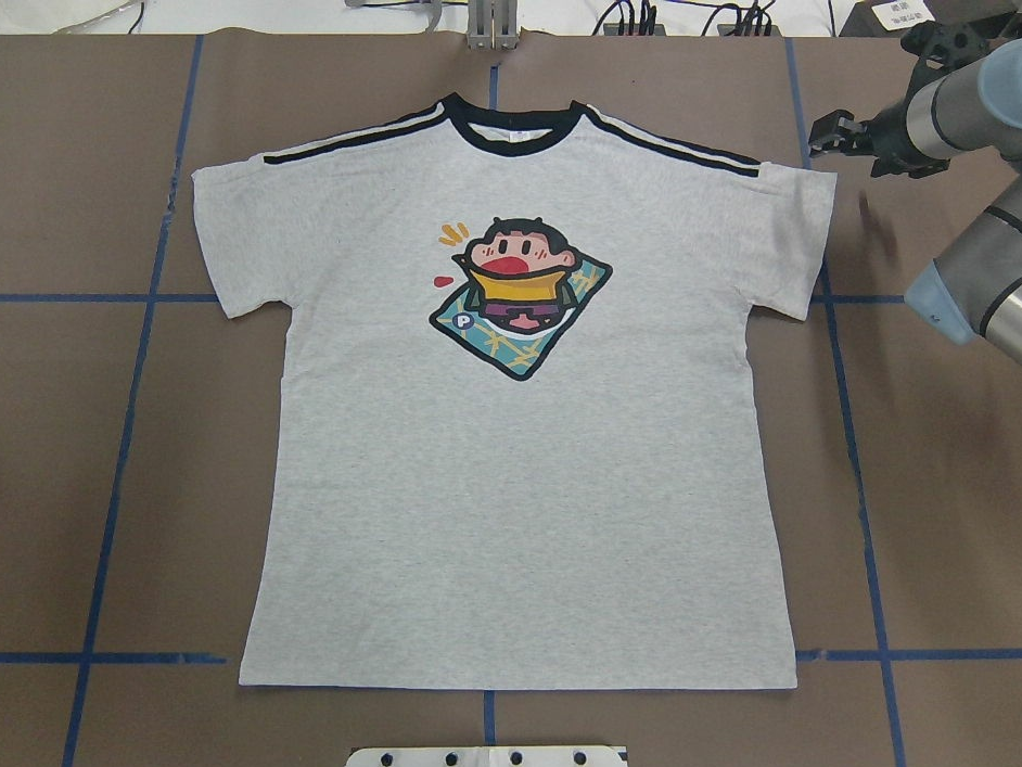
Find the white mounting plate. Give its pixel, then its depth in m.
(424, 763), 0.708 m
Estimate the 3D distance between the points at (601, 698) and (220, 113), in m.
0.840
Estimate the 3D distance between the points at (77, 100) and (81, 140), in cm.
6.1
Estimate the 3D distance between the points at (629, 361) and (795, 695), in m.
0.382
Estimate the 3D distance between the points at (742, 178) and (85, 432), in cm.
82.9
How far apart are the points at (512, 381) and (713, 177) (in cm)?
37.3
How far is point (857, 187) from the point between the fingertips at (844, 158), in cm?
5.7
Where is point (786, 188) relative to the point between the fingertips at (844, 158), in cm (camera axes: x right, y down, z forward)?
-6.0, 2.7, 3.1
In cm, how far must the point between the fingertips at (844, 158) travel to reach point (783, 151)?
8.4
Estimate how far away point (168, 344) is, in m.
0.872
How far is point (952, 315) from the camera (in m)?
0.693
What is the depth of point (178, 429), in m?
0.833
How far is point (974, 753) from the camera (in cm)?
73.4
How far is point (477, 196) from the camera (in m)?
0.944
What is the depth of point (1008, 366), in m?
0.882
